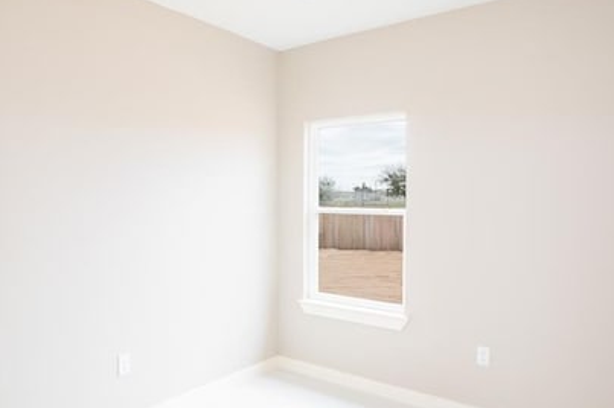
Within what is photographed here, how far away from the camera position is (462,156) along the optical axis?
10.3 ft

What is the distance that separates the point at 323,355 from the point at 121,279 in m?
1.71

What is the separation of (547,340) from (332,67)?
2.29 metres

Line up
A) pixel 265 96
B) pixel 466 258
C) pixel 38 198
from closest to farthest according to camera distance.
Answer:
pixel 38 198
pixel 466 258
pixel 265 96

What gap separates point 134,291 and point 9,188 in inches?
37.4

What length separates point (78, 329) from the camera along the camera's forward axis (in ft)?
8.29

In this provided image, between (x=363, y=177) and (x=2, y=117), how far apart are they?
95.3 inches

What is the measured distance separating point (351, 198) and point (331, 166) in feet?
1.03

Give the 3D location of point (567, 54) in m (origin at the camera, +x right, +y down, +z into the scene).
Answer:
(1.43, -0.83, 2.79)

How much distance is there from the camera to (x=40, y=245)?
7.71ft

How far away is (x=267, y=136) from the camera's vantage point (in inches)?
152

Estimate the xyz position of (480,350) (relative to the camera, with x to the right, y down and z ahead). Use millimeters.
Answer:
(1052, 899, 3063)

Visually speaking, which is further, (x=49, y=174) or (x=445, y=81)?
(x=445, y=81)

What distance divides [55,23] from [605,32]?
290 centimetres

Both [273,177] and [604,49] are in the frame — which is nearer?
[604,49]

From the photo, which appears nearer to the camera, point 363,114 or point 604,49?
point 604,49

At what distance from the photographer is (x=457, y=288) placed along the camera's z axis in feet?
10.3

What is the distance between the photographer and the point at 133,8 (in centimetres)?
278

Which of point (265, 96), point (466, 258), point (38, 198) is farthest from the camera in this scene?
point (265, 96)

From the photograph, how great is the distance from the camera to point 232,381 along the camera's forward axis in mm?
3508

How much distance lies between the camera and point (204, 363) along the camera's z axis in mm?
3307

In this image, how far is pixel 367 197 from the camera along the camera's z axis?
3.68 meters

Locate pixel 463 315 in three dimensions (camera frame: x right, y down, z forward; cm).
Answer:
(97, 70, 312)
